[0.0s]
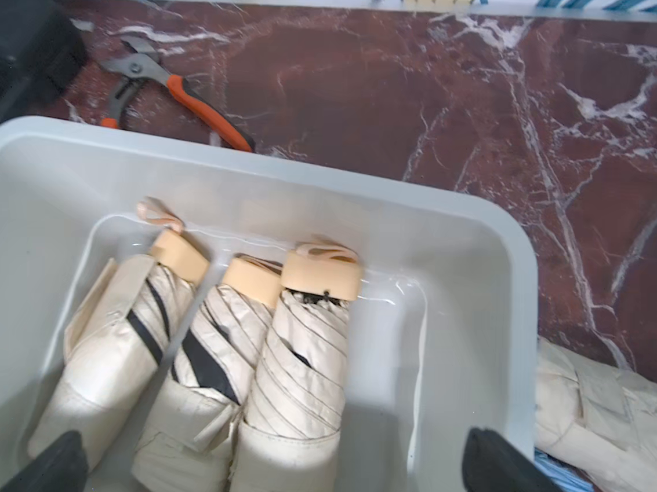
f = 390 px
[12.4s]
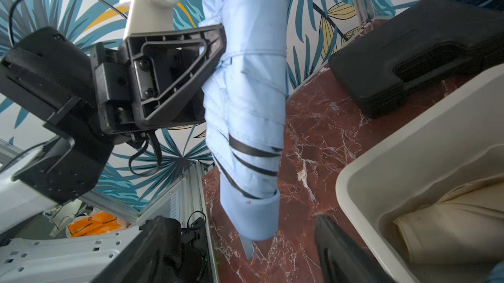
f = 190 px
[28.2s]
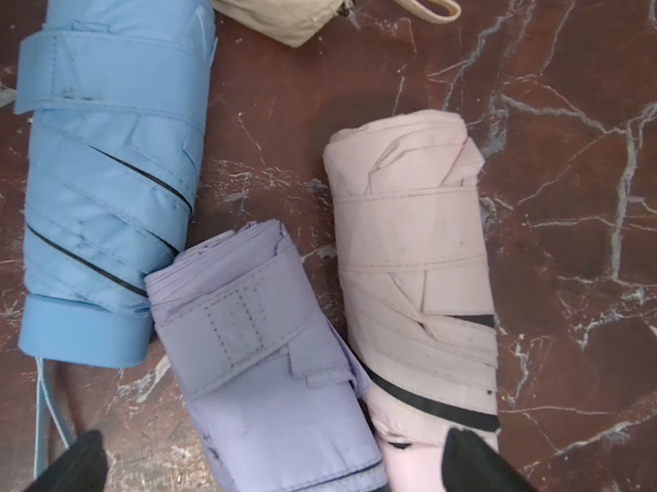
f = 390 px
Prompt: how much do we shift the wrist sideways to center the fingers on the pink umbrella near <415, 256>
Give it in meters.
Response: Right 0.055 m

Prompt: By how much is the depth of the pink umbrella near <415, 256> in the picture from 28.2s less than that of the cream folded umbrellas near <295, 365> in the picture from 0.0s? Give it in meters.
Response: 0.089 m

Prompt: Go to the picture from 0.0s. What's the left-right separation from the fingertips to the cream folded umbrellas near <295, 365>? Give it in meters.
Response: Right 0.010 m

